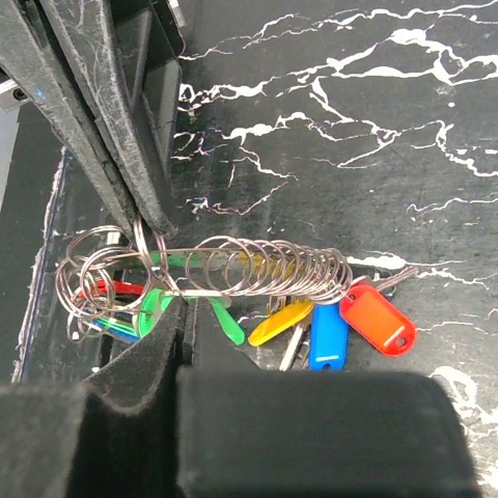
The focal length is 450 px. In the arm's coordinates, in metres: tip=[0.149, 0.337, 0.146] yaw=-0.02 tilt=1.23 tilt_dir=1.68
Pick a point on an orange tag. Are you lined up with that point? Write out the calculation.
Orange tag: at (368, 311)
Spot straight below the gripper: (272, 351)
Gap right in the picture ≈ 0.057 m
Gap up in the picture ≈ 0.011 m
Picture right, in the arm's axes = (cos(yaw), sin(yaw)) = (cos(-0.02), sin(-0.02)) = (1.000, -0.020)
Picture up, in the arm's axes = (-sin(yaw), cos(yaw)) = (0.020, 1.000)
Move = gap right × picture right + gap up × picture up = 0.057 × (1.000, -0.020) + 0.011 × (0.020, 1.000) = (0.057, 0.010) m
New position = tip + move = (0.149, 0.337) + (0.057, 0.010) = (0.206, 0.347) m
Length of the move = √(0.057² + 0.010²) = 0.058 m
Lined up (within 0.02 m)? 0.058 ≥ 0.02, so no
